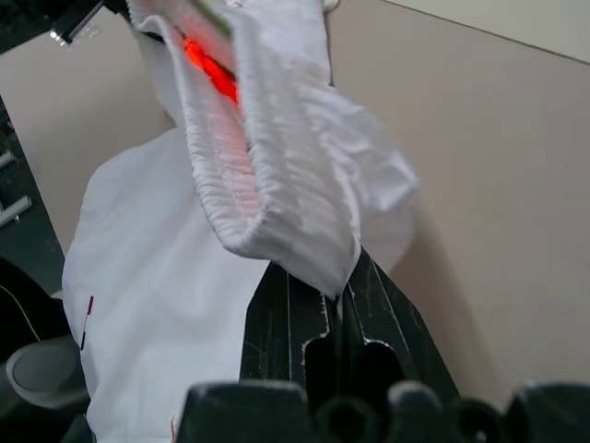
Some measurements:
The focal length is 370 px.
Given pixel (312, 58) and pixel (487, 312), return the one closer to the camera. Return JSON.
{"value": "pixel (487, 312)"}
What's the distance from my viewpoint to pixel (484, 338), in inches? Return JSON.
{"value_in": 7.7}
Estimate depth: pixel (470, 29). Measure in inches. Return JSON.
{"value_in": 12.9}
What's the length of the vector from pixel (271, 253) to pixel (470, 29), in inches? Return JSON.
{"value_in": 14.2}
How much distance separates the camera from pixel (271, 253), in inches? Return JSON.
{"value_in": 2.6}
